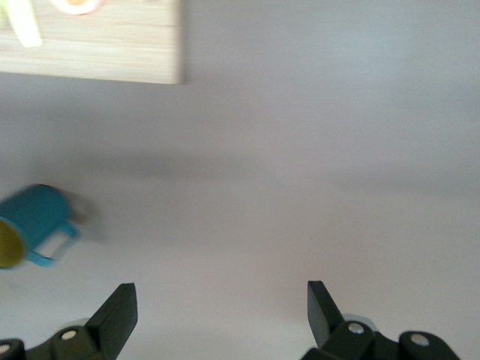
Euclidean distance to the cup near 35,211 from fingertips - 0.33 m
